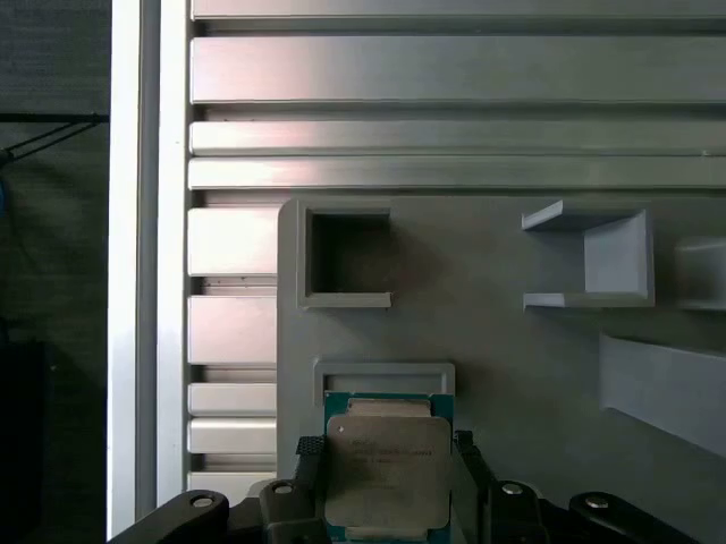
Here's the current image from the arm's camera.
Which one's nearer, pixel (x=45, y=241) or pixel (x=611, y=482)?
Answer:
pixel (x=611, y=482)
Give a pixel on a shallow bracket, and its distance along the optical axis in mm.
Answer:
(x=385, y=377), 186 mm
the depth at the grey fixture plate at pixel (x=499, y=341)? Measure in mm.
Answer:
196
Calculate the distance from pixel (x=632, y=24) to pixel (x=199, y=356). Measure in mm.
Answer:
253
Give the pixel coordinates of the cpu.
Answer:
(x=386, y=482)
